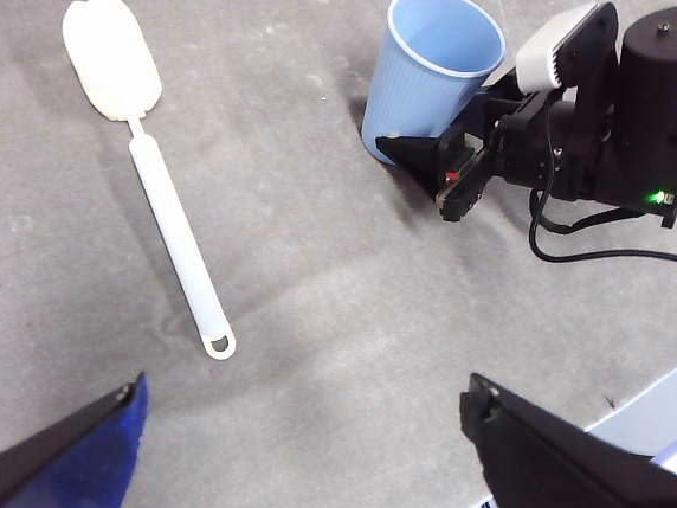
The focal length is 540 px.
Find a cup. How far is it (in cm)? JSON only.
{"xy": [442, 47], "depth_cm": 39.8}
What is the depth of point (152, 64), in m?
0.398
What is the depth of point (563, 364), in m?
0.384
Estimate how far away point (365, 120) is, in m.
0.425
